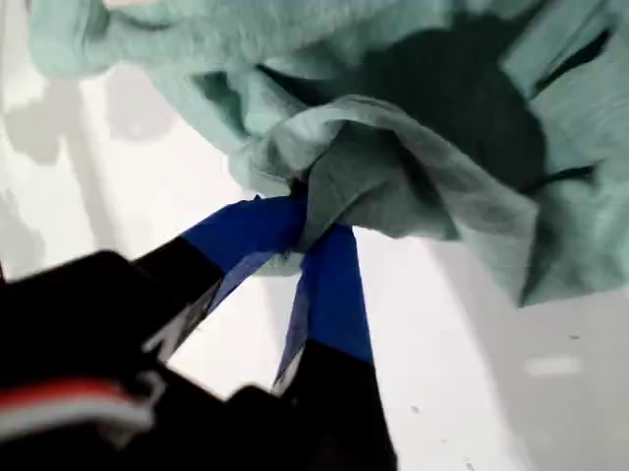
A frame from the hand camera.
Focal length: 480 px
Q1. Measured from the camera, is the point at x=473, y=338 farther than the point at x=235, y=357?
A1. no

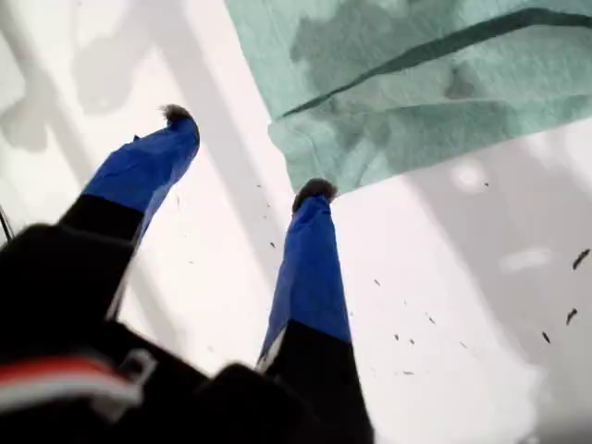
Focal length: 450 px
Q2. Measured from the camera, is the point at x=229, y=170 farther than the point at x=502, y=339?
A2. yes

